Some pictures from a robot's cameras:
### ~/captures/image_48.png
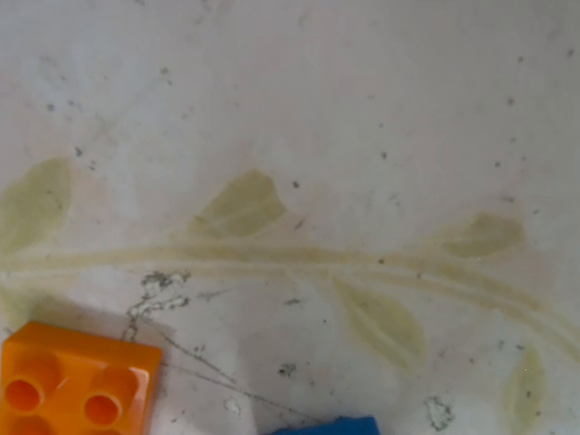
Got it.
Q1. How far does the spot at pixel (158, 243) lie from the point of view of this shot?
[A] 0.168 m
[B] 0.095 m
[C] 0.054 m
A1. B

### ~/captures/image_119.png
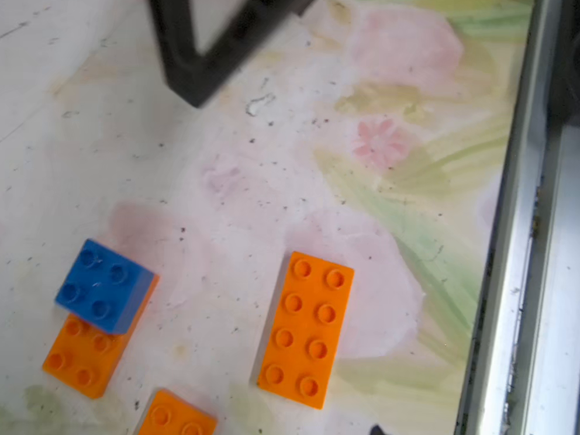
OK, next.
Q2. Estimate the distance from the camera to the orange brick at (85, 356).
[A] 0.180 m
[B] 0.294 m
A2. A

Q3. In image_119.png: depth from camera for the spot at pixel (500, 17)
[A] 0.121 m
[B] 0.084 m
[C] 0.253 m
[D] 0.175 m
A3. C

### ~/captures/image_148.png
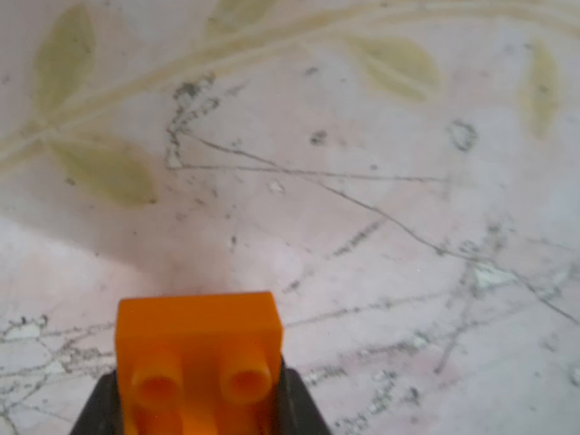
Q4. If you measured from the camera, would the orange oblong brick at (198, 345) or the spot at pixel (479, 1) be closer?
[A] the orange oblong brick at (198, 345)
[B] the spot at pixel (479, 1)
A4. A

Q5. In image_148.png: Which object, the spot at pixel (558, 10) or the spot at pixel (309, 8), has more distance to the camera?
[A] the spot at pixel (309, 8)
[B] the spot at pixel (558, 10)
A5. B

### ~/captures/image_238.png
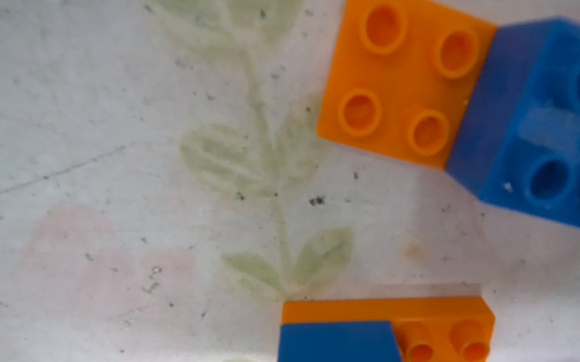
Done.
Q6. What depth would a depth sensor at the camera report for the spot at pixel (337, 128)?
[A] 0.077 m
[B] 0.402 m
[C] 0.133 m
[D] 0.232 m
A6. A

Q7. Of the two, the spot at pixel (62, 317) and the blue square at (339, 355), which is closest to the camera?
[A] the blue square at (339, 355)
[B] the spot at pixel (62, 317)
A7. A

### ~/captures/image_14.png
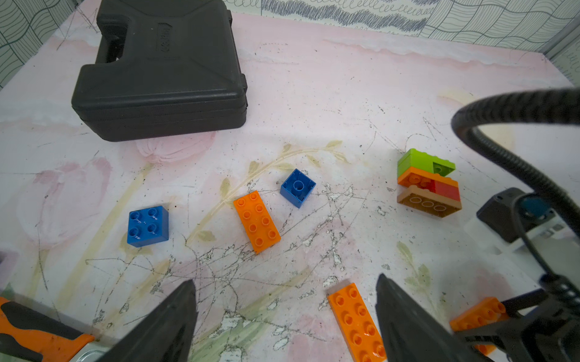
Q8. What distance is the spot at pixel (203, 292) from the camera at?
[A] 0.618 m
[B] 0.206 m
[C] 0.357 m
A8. B

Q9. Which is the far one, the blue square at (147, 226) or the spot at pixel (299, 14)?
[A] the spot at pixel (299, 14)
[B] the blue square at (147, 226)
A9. A

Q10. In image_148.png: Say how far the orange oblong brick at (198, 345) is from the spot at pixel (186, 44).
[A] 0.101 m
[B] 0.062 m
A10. B

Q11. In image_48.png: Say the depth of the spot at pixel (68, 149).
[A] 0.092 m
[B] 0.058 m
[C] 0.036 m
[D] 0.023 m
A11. A

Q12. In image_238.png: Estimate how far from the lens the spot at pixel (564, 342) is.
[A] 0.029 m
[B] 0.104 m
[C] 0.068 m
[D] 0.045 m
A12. B

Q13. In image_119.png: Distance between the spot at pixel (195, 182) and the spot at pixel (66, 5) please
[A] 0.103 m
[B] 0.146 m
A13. B

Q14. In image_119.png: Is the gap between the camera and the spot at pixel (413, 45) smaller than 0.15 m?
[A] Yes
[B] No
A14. B

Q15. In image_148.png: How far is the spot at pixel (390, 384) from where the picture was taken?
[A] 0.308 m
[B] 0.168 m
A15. B

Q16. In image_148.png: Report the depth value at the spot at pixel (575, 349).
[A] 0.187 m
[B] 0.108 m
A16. A

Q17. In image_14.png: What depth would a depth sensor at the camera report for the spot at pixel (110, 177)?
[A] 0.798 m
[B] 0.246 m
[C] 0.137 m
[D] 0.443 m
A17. B

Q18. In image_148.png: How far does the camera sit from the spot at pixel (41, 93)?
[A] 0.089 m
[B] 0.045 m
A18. A

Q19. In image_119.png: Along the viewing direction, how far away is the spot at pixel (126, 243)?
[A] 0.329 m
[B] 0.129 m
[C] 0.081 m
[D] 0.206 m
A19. D

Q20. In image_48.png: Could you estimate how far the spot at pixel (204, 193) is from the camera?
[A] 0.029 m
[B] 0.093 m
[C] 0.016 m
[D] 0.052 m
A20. B

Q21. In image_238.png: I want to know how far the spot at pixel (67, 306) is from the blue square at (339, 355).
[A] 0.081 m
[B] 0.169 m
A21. A

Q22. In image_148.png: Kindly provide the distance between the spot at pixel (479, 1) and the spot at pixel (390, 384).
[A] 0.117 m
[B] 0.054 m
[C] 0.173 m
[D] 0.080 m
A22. A

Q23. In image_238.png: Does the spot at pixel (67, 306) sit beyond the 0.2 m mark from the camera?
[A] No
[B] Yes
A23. A

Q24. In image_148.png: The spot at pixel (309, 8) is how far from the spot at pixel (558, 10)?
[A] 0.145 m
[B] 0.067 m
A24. B

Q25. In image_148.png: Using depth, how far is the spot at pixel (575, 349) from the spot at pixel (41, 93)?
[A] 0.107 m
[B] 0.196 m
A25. B

